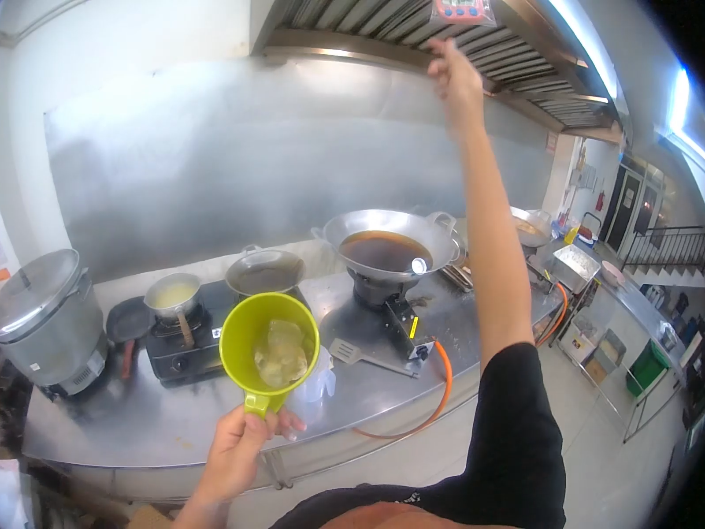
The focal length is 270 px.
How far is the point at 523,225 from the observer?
5.018 feet

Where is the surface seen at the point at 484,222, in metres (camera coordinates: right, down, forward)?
(0.159, -0.050, 0.296)

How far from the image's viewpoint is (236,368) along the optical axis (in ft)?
0.660

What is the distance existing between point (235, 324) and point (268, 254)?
2.658 feet

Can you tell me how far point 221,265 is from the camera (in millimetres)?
1260

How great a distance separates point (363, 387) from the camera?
0.931 m

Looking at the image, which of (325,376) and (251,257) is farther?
(251,257)

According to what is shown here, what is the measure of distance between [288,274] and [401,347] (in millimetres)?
478

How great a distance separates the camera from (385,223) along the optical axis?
1.123 meters

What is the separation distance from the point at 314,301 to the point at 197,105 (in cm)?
95.2

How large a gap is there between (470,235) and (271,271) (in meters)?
0.755

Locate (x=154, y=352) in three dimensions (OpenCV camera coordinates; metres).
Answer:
(-0.631, 0.289, 0.668)

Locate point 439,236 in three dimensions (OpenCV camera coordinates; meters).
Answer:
(0.376, -0.121, 1.127)

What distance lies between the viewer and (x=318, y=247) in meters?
1.495

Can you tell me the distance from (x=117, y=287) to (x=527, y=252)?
2.260 metres

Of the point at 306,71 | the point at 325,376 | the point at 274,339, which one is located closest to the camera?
the point at 274,339

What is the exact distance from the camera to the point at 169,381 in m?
0.672

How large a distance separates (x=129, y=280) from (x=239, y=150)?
853 mm

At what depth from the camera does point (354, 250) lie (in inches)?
44.00

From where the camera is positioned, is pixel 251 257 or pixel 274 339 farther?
pixel 251 257

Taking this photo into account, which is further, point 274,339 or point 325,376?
point 325,376

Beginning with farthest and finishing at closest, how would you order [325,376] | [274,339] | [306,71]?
1. [306,71]
2. [325,376]
3. [274,339]

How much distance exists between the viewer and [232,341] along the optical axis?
211mm
